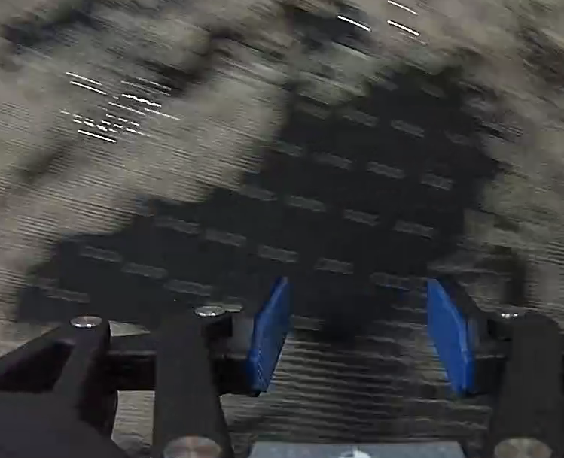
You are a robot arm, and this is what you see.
Report the depth value at the spot at (x=70, y=63). Answer in millimeters. Number only.
279
Report the depth value at the spot at (x=518, y=72). Answer in millimeters. Number only.
231
Report the depth value at the spot at (x=477, y=1). Answer in millimeters. Number only.
258
